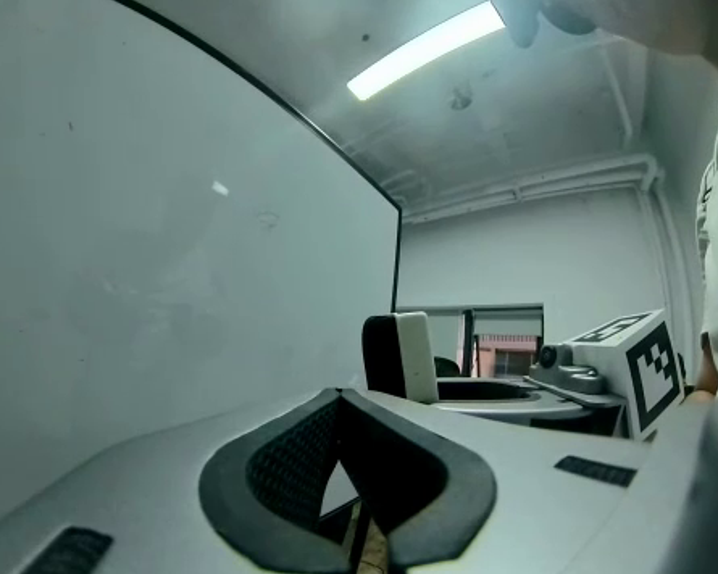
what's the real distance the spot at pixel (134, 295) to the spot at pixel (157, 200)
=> roughly 0.13 m
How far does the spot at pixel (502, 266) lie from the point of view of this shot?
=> It's about 2.24 m away.
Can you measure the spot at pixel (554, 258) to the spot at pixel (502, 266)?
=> I'd say 0.49 m.
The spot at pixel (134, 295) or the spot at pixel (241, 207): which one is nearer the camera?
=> The spot at pixel (134, 295) is in front.
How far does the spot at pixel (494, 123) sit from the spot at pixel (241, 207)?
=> About 2.44 m.
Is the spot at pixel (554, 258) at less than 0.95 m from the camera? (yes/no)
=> no
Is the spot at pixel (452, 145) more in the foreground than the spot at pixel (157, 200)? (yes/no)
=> no
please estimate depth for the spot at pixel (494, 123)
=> 1.80 m from the camera.
